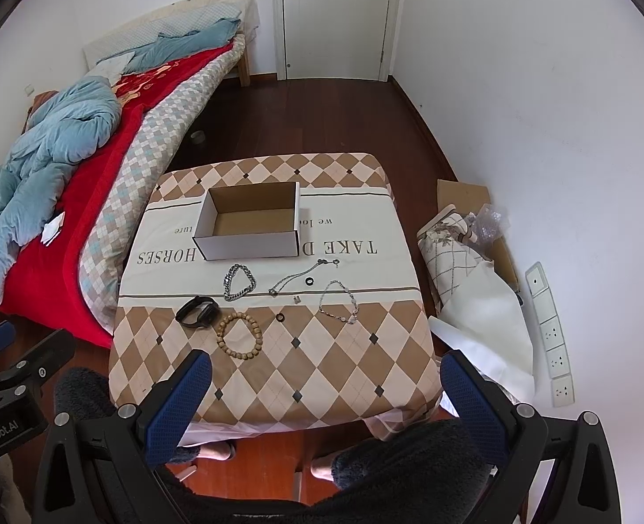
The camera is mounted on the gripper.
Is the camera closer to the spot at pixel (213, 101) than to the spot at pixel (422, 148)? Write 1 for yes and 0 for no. 0
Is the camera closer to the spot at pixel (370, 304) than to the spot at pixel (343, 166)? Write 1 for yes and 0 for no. 1
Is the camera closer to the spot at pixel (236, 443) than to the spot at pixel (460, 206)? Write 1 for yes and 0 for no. 1
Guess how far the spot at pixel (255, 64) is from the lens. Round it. 70 inches
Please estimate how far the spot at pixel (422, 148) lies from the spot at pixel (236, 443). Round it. 65 inches
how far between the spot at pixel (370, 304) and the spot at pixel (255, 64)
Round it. 90 inches
